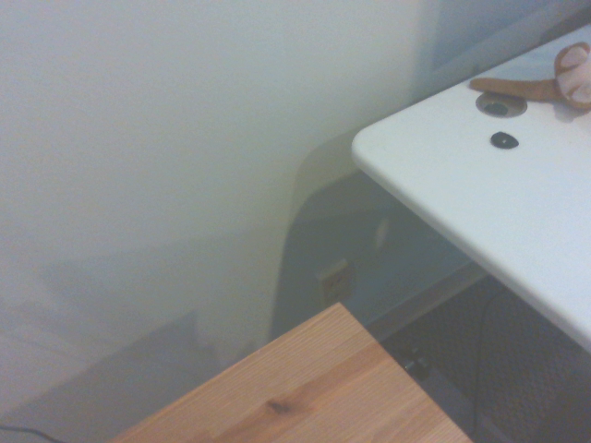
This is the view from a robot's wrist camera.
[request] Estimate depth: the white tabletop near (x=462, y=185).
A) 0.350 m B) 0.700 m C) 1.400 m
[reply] B
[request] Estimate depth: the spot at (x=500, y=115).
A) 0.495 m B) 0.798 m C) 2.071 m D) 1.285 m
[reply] B
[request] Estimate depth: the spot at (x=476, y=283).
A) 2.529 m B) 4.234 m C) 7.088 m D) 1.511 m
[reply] D
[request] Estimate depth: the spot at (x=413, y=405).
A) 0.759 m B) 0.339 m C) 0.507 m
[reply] C
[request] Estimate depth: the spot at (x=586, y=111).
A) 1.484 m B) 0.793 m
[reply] B
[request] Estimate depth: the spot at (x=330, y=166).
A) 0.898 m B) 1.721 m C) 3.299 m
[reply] A
